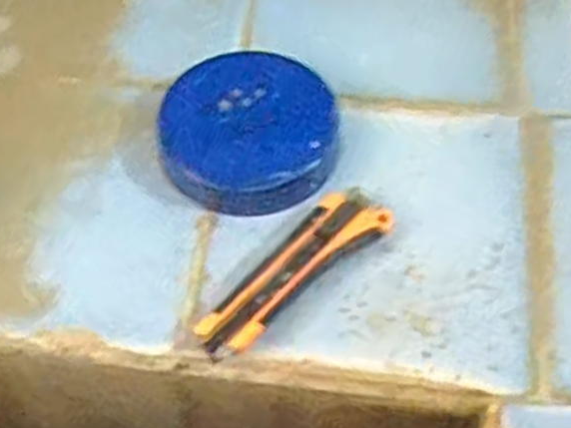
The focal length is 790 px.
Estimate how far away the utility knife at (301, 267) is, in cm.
45.0
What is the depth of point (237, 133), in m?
0.50
